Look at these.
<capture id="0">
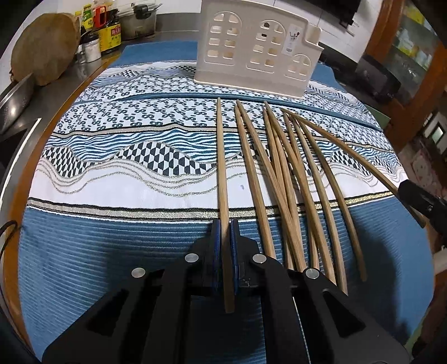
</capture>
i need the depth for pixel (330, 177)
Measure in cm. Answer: 17.1 cm
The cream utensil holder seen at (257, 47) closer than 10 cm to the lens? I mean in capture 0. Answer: No
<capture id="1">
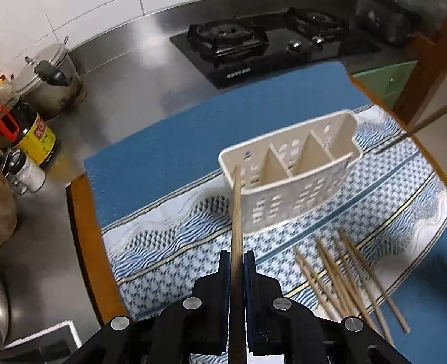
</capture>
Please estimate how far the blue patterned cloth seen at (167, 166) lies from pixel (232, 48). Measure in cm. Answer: 46.5 cm
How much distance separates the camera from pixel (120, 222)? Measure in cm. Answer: 37.8 cm
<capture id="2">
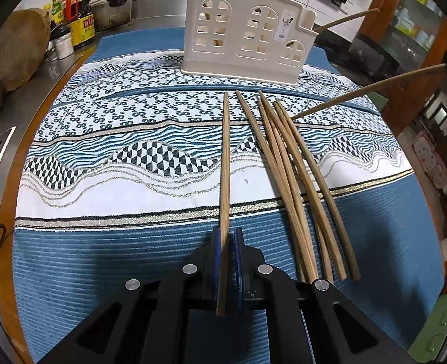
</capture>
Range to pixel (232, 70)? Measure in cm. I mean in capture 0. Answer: 21.9 cm
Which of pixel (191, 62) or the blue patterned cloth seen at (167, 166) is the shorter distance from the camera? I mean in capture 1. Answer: The blue patterned cloth seen at (167, 166)
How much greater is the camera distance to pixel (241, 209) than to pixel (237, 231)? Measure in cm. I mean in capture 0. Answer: 3.1 cm
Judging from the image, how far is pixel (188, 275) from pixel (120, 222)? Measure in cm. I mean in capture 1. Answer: 15.4 cm
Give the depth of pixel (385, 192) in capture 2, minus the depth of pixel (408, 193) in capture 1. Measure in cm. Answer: -16.8 cm
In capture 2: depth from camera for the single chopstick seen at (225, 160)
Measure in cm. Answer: 16.7 cm
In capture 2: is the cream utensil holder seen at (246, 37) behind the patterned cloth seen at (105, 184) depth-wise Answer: Yes
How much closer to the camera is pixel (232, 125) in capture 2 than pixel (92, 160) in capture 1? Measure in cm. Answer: 24.0 cm
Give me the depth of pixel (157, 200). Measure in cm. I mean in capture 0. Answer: 13.2 cm
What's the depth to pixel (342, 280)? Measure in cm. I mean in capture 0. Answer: 10.8 cm
